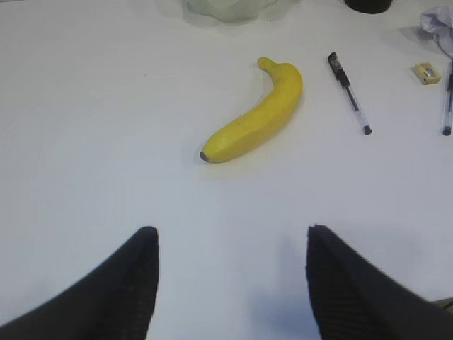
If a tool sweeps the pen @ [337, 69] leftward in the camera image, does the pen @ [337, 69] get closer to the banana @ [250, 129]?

yes

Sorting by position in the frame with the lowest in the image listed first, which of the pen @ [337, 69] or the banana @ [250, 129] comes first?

the banana

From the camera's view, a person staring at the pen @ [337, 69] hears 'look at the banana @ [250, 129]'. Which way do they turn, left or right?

left

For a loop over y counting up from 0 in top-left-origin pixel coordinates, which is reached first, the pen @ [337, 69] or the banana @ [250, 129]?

the pen

